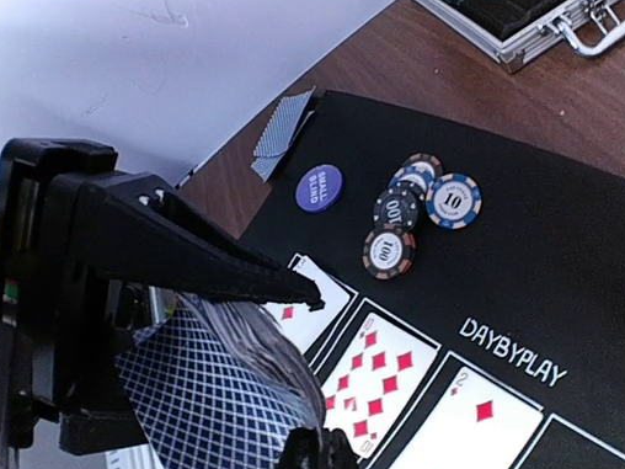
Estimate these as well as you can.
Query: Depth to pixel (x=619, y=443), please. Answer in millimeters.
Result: 161 millimeters
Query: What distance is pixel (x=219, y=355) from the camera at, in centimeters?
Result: 11.6 centimeters
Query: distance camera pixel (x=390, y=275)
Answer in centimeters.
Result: 28.7 centimeters
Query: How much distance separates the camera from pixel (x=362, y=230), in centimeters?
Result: 32.2 centimeters
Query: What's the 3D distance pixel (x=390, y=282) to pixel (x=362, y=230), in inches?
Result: 2.0 inches
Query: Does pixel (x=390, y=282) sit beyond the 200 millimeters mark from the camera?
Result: Yes
